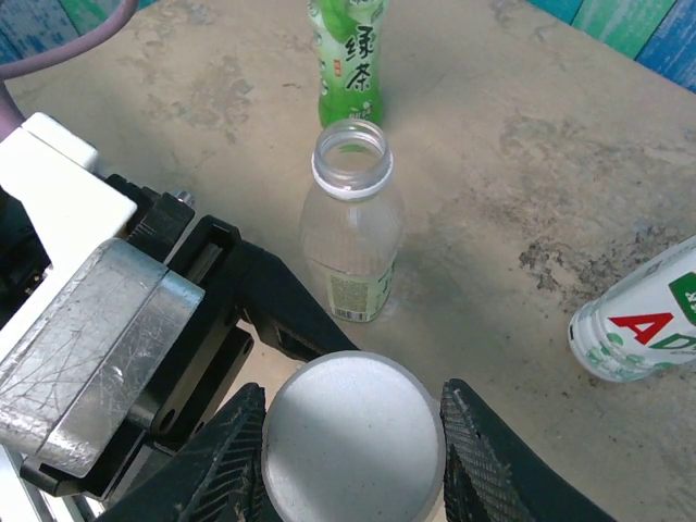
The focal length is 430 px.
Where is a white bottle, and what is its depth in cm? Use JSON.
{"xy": [351, 225], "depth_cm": 22.8}
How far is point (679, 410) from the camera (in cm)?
33.4
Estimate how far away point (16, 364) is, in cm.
7.5
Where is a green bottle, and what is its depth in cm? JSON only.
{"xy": [346, 24], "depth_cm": 33.4}
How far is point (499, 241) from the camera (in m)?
0.405
